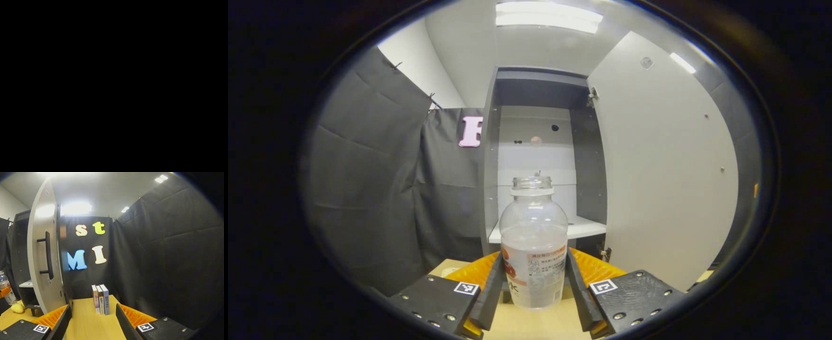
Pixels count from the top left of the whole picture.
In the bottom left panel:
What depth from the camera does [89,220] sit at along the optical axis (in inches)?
53.22

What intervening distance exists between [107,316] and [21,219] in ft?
3.198

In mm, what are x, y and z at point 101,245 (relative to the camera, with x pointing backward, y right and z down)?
(-1306, -150, -171)

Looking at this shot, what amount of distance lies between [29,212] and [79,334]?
93.3 centimetres

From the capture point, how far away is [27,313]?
34.9 centimetres

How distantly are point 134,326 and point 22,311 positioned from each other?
0.878m

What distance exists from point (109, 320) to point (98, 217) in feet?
5.140

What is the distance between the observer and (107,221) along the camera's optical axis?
146.1cm

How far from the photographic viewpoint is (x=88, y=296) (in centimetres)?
106.7

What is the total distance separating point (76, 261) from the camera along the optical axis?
3.723 ft

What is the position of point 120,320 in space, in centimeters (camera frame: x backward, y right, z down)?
(-10.4, 1.9, 10.3)

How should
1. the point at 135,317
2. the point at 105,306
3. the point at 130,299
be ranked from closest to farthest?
the point at 135,317 → the point at 105,306 → the point at 130,299

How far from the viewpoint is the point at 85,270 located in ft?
3.761

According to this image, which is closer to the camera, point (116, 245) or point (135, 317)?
point (135, 317)

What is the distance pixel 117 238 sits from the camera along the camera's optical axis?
1.379m

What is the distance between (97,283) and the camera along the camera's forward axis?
1.151m

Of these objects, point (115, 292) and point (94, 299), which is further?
point (115, 292)

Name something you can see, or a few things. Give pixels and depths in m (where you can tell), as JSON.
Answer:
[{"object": "bottle", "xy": [4, 284]}, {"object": "wooden table", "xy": [86, 331], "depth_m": 0.373}, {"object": "door", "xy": [42, 256]}]
